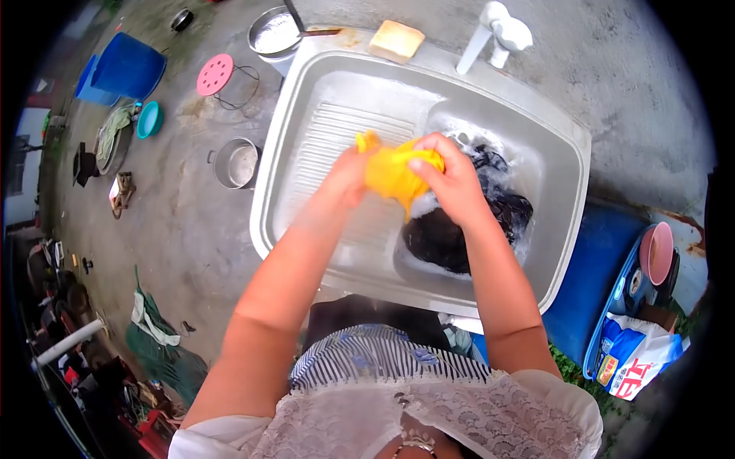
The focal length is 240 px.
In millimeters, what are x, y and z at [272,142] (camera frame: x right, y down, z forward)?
(-189, -176, 442)

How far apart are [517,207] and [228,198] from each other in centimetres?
170.3

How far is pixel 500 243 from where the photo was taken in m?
0.287

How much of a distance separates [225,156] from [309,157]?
4.200 ft

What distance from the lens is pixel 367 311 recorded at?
2.490 feet

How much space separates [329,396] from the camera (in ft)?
0.654

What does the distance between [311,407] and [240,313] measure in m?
0.155

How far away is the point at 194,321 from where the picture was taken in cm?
154.2

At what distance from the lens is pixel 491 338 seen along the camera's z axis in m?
0.307

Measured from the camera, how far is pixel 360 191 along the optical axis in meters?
0.359

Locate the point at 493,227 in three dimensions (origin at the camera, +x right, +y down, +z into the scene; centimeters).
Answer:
(17.9, 0.0, 29.0)

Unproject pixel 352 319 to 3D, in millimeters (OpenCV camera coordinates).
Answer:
(-38, 317, 768)

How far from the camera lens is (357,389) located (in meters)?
0.214

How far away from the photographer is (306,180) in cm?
50.8

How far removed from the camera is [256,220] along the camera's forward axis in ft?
1.531
